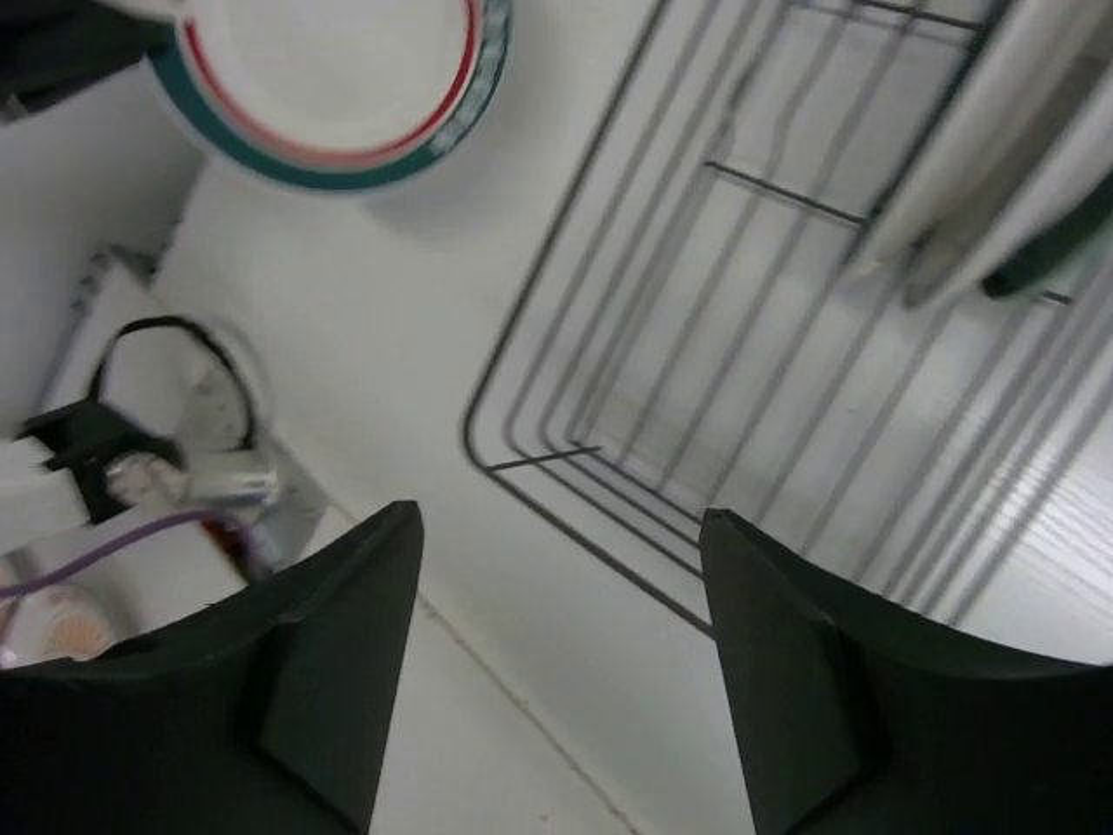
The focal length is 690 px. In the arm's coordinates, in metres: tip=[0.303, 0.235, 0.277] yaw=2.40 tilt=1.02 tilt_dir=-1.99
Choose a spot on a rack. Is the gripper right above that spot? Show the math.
Rack: pixel (689, 364)
Spot straight below the gripper: (781, 497)
Offset right in the image ≈ -0.053 m
Offset up in the image ≈ 0.083 m
Image right, in the arm's axes = (cos(yaw), sin(yaw)) = (cos(2.40), sin(2.40)) = (-0.737, 0.675)
Image up, in the arm's axes = (-sin(yaw), cos(yaw)) = (-0.675, -0.737)
Move = offset right * image right + offset up * image up = -0.053 * (-0.737, 0.675) + 0.083 * (-0.675, -0.737) = (-0.017, -0.097) m
Goal = tip + move = (0.303, 0.235) + (-0.017, -0.097) = (0.286, 0.138) m
Distance to move = sqrt((-0.017)^2 + (-0.097)^2) = 0.098 m
Lined up (within 0.02 m)? 0.098 >= 0.02, so no
